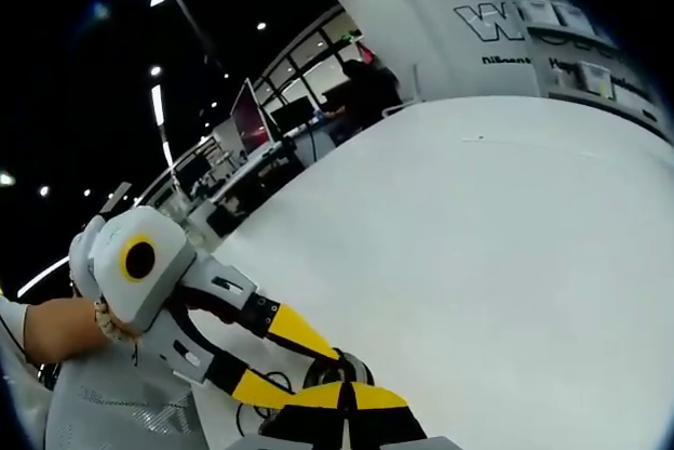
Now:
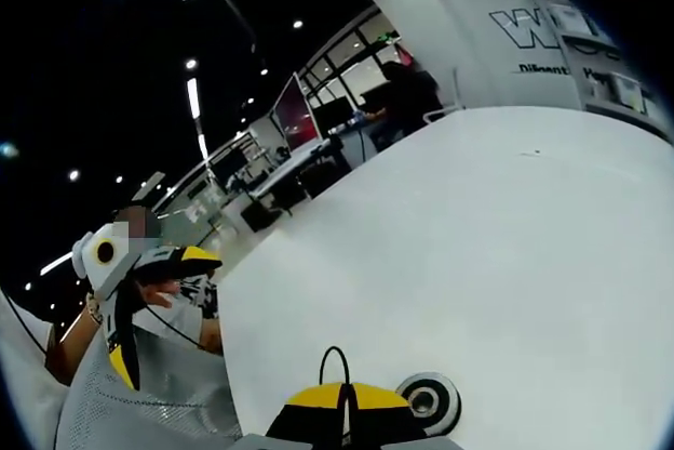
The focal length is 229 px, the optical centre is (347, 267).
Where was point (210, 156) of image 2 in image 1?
[174, 163]
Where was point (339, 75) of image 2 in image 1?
[302, 75]
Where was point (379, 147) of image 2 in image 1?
[337, 144]
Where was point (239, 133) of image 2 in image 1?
[203, 138]
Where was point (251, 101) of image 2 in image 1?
[214, 105]
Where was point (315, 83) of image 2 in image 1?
[278, 84]
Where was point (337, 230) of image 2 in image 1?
[285, 229]
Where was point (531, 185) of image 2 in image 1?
[470, 170]
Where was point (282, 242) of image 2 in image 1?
[240, 245]
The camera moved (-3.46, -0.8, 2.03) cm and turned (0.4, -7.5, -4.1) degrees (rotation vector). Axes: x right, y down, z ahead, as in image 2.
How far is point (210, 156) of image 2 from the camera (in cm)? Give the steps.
Match in image 1: (174, 163)
Lens distortion: too large to triangulate
Estimated depth: about 334.2 cm
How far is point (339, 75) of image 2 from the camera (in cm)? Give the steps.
Match in image 1: (302, 75)
Lens distortion: too large to triangulate
Estimated depth: about 246.1 cm
